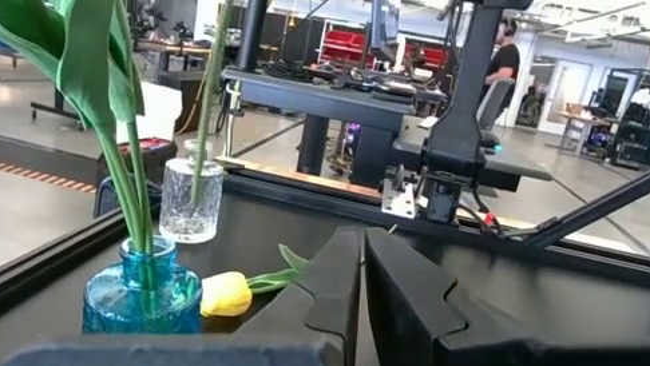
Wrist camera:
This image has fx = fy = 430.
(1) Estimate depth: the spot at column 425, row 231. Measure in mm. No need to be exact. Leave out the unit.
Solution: 631
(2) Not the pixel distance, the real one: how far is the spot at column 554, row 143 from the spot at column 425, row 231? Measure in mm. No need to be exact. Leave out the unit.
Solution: 5041
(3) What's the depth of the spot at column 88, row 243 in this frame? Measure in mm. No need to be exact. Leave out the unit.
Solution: 417
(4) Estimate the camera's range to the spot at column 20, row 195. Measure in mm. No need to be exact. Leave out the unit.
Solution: 2432
